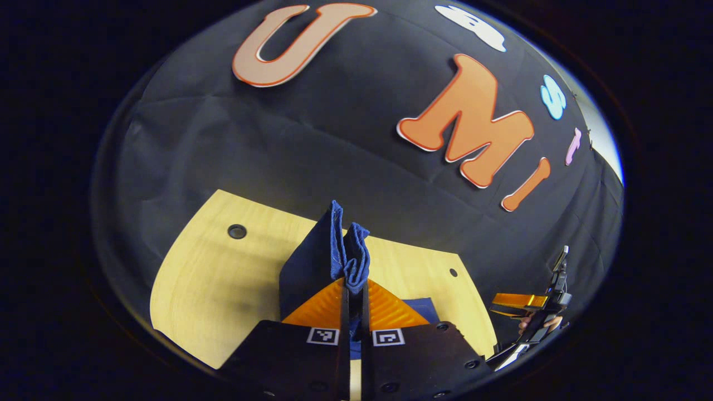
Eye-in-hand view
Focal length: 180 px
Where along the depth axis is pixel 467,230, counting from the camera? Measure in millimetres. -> 668
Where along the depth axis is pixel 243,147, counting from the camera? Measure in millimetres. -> 367
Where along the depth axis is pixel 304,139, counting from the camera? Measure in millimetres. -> 369
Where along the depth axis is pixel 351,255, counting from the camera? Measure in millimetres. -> 165
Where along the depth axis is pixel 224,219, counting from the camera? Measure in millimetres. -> 426
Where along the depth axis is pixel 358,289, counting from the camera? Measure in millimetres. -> 121
